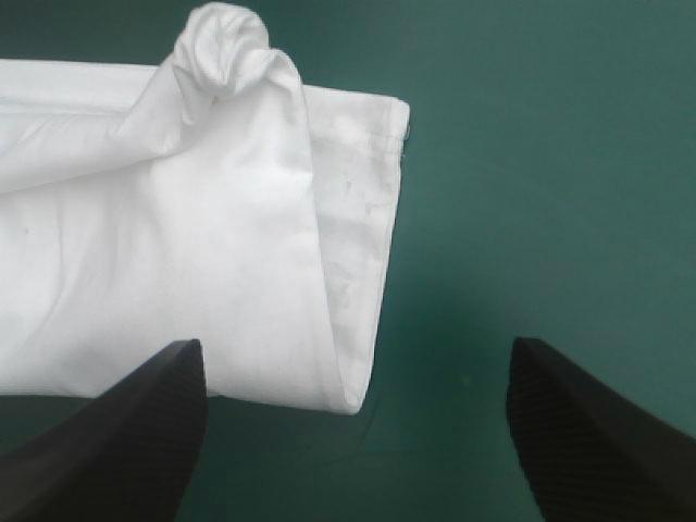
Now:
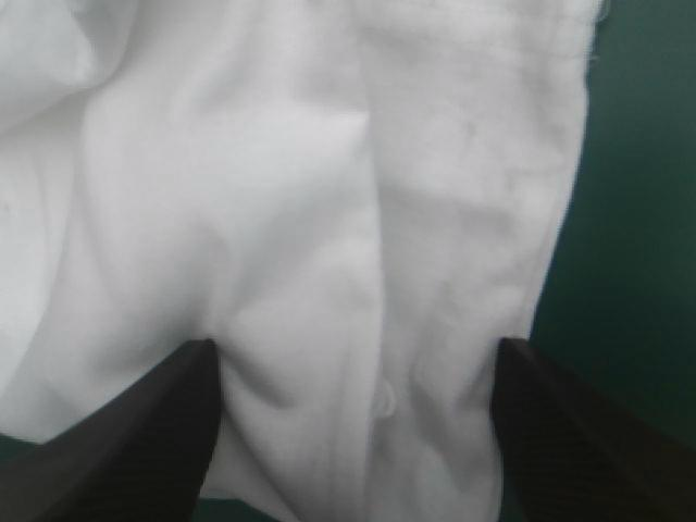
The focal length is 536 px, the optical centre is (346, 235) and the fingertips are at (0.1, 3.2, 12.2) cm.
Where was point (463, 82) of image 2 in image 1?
[345, 162]
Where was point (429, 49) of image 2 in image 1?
[329, 146]
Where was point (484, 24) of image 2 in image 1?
[355, 137]
